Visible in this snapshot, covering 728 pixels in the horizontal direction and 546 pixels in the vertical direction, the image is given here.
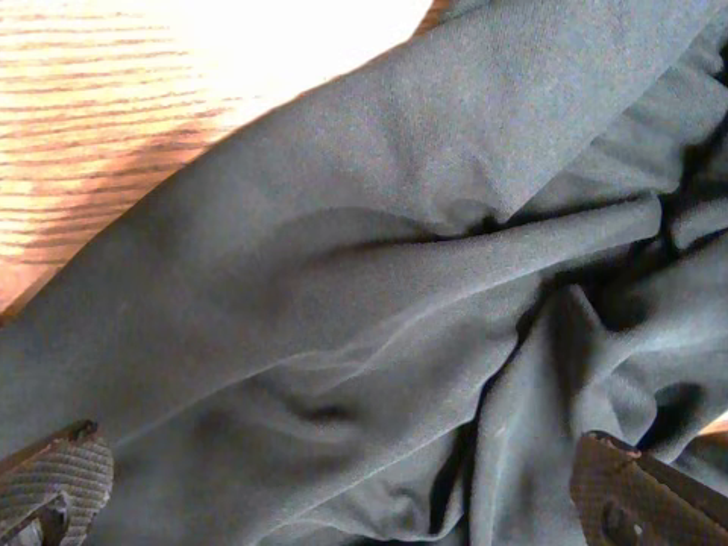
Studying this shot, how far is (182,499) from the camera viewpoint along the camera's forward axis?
0.668 feet

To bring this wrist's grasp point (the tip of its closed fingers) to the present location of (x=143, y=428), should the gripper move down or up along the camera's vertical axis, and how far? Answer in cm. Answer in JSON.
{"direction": "down", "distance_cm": 2.5}

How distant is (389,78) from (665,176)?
118 millimetres

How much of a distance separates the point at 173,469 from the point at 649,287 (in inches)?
8.21

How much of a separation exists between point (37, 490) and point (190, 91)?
0.409ft

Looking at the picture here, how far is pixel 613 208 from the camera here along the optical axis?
0.193 m

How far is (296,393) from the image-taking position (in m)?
0.198

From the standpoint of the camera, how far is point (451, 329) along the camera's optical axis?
0.665 ft

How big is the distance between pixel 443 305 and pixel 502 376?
5.4 centimetres

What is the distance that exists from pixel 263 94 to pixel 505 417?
0.537ft

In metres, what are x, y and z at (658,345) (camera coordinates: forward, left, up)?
(0.203, -0.119, -0.029)

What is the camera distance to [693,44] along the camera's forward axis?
0.580 ft

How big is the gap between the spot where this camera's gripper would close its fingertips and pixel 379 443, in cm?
11.5

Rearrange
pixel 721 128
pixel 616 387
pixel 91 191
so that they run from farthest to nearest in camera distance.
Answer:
pixel 616 387
pixel 721 128
pixel 91 191

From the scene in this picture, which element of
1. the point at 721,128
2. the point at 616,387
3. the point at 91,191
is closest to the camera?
the point at 91,191

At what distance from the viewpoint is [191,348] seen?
0.178m

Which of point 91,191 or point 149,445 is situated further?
point 149,445

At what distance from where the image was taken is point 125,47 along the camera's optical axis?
0.487 ft

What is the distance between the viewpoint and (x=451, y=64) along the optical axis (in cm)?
16.3

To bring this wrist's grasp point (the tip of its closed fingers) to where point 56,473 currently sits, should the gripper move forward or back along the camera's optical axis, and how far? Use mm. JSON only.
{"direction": "back", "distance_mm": 19}

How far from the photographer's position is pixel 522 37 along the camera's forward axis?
162 millimetres

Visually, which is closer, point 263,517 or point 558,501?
point 263,517

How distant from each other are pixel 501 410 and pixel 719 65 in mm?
155

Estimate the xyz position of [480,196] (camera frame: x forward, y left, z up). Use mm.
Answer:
(179, -41, 27)

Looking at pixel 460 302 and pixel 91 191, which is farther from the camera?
pixel 460 302

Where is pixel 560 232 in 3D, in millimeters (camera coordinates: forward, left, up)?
(187, -73, 15)

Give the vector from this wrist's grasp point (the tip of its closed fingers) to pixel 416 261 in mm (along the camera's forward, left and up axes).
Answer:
(83, -24, 38)
